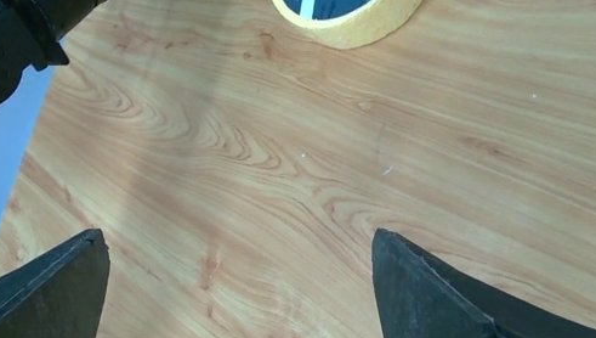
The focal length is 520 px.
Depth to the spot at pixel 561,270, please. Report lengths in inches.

About 11.0 inches.

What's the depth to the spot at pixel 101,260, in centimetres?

About 13.7 centimetres.

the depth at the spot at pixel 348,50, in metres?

About 0.370 metres.

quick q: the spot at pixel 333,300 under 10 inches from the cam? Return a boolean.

False

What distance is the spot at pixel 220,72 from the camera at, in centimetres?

About 43.1 centimetres.

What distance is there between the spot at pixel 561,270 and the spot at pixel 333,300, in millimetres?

About 132 millimetres.

